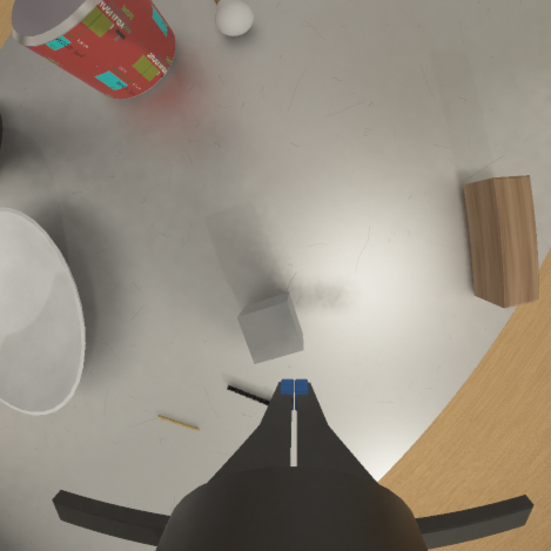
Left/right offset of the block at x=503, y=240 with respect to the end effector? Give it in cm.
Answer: right 12.6
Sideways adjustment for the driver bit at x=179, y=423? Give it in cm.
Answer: left 9.2
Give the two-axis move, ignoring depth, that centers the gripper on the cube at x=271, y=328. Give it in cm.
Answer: left 1.4; up 1.5
